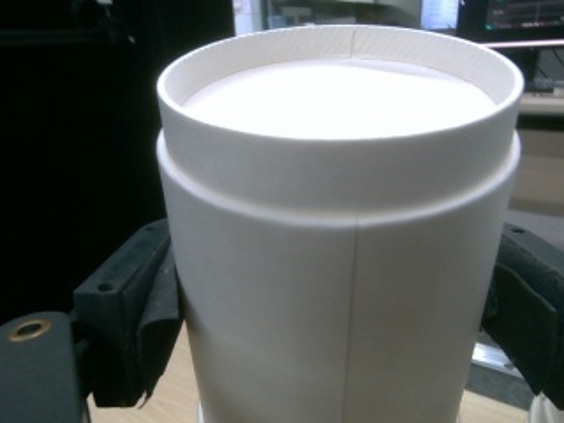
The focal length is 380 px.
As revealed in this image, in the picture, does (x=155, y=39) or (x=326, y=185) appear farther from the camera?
(x=155, y=39)

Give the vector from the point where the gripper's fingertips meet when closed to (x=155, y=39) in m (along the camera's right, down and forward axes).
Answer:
(-0.363, -0.487, 0.962)

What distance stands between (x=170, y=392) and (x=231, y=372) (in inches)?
16.87

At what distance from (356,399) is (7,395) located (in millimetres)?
51

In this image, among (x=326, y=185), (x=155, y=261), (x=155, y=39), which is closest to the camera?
(x=326, y=185)

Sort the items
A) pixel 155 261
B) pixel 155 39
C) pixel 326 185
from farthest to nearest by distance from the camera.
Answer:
1. pixel 155 39
2. pixel 155 261
3. pixel 326 185

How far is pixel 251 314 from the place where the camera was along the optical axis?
61mm

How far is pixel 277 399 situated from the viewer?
6.7 centimetres

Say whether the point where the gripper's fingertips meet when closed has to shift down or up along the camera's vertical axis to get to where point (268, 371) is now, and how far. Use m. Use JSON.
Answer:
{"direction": "down", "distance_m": 0.021}

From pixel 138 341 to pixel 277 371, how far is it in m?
0.03

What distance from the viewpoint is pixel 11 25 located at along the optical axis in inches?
34.79

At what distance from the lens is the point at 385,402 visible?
6.7 centimetres

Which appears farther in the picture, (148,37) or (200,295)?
(148,37)

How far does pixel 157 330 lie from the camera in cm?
7.0

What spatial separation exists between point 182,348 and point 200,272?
481mm

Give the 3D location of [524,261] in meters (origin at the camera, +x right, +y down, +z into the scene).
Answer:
(0.050, 0.010, 0.077)

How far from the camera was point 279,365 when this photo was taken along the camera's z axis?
0.209ft

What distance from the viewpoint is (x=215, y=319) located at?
0.07 m

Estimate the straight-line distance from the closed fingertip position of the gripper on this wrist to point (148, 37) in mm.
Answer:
1153

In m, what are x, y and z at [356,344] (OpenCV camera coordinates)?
(0.012, 0.021, 0.060)

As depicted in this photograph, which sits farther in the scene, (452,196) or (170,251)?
(170,251)

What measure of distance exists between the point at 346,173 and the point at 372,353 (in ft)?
0.10

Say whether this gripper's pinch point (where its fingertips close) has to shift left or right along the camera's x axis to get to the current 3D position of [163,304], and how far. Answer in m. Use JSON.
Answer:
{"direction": "left", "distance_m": 0.034}

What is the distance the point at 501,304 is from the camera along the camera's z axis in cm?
8.2

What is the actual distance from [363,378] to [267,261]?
0.089ft

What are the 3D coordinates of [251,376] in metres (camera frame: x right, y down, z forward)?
(-0.005, 0.029, 0.067)

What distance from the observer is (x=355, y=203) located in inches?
1.94
